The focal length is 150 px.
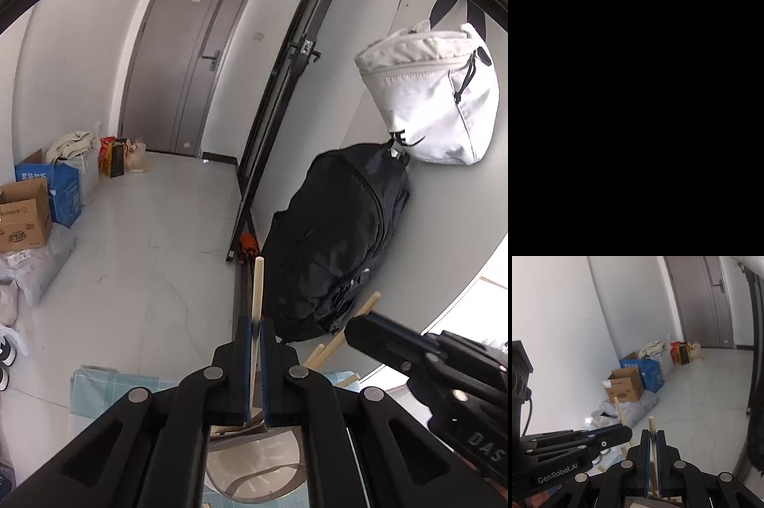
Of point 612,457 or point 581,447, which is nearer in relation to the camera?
point 581,447

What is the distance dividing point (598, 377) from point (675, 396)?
68.2 cm

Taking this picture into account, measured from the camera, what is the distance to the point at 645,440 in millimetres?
100

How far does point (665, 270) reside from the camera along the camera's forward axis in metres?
1.84

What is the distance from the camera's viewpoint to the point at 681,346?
1.76 metres

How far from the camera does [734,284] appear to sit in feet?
4.59

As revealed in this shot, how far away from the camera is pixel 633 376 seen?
113.8 centimetres

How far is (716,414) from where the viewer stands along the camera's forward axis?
3.109 ft

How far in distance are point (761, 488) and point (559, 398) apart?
4.382 feet

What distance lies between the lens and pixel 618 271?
1.25 meters

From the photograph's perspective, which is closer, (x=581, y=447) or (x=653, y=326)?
(x=581, y=447)

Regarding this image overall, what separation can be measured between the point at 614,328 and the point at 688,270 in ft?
5.13

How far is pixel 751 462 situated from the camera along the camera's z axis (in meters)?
0.32

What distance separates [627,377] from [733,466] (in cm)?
98.2

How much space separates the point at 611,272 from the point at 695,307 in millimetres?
1403

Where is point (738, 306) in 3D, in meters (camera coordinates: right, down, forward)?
(1.367, -1.110, 1.541)

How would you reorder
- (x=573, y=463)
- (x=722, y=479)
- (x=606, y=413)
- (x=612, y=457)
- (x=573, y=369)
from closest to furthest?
(x=722, y=479) < (x=573, y=463) < (x=612, y=457) < (x=573, y=369) < (x=606, y=413)

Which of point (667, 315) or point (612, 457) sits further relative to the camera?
point (667, 315)

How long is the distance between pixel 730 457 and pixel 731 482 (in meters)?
0.82

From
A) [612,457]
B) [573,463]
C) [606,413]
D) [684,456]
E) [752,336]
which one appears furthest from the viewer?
[752,336]

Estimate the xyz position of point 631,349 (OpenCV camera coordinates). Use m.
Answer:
(-0.073, -0.346, 1.541)

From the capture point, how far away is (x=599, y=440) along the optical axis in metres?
0.13

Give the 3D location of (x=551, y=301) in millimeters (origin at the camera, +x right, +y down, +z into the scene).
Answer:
(-627, -580, 810)
